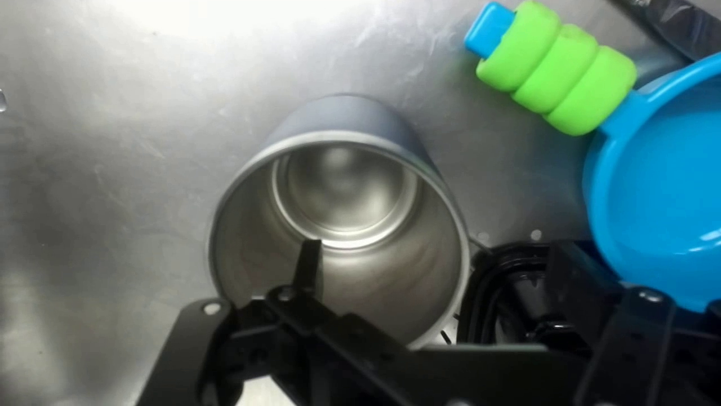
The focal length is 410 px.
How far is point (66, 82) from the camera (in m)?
0.214
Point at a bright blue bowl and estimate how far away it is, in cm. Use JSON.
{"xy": [671, 163], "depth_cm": 21.5}
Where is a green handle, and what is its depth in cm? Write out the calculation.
Position in the image: (557, 74)
Endpoints: (502, 35), (616, 108)
Span in the image = √((616 − 502)² + (108 − 35)²) = 135 px
Physical span ≈ 5.3 cm
Distance from the camera = focal length × physical span / span in the image = 410 × 5.3 / 135 = 16.1 cm
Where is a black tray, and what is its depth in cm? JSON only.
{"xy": [489, 282], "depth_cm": 23.5}
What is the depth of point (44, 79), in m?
0.213
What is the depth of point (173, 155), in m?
0.225
